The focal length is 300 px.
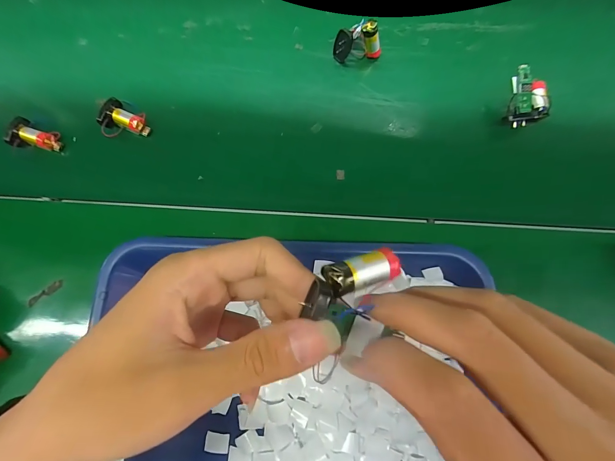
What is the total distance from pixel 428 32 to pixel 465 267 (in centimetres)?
27.2

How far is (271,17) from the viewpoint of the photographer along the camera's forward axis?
0.354 meters

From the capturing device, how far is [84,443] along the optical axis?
10.3 centimetres

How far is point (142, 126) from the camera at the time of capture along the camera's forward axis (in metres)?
0.322

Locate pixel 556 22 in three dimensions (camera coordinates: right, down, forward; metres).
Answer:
(0.285, -0.238, 0.338)

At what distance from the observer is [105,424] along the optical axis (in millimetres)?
103

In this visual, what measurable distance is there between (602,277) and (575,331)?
23.4 centimetres

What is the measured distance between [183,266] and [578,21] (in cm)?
48.9

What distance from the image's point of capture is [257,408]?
25.1 centimetres

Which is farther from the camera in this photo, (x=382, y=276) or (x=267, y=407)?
(x=267, y=407)

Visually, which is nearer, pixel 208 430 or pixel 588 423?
pixel 588 423

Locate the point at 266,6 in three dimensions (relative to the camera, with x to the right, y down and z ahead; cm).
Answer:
(-4.9, -27.0, 35.6)

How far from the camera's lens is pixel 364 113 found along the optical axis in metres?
0.330

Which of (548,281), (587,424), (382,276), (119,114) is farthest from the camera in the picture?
(119,114)

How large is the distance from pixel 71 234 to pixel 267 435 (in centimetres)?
41.7

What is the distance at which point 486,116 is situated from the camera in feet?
1.109

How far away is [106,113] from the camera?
1.030ft

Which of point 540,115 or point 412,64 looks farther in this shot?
point 412,64

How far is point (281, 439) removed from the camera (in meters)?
0.245

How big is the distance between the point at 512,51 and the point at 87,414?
46.0cm

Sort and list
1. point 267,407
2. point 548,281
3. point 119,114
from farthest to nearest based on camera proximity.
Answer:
point 119,114 → point 548,281 → point 267,407

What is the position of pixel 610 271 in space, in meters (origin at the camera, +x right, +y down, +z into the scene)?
(0.283, 0.038, 0.276)

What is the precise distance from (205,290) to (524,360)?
12.1 centimetres
